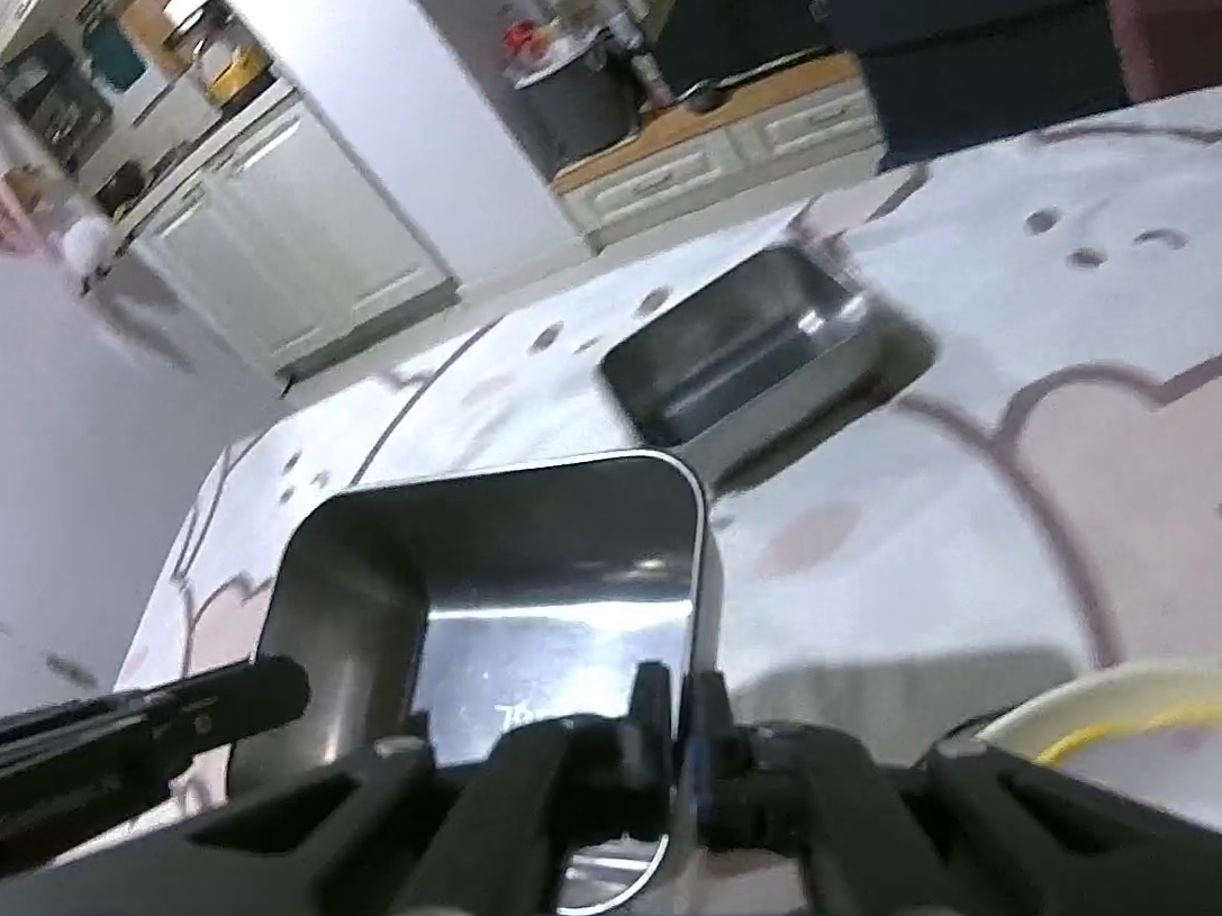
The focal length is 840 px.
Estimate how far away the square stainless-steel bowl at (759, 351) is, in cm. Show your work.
Actual size ≈ 14.0 cm
Edges: (638, 432), (853, 287)
Size in pixels = √((853 - 638)² + (432 - 287)²) = 259 px
Distance from the camera = focal length · actual size / size in pixels = 840 · 14.0 / 259 = 45.4 cm
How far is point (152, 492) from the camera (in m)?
1.02
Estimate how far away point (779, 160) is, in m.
2.06
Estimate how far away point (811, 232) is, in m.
0.53
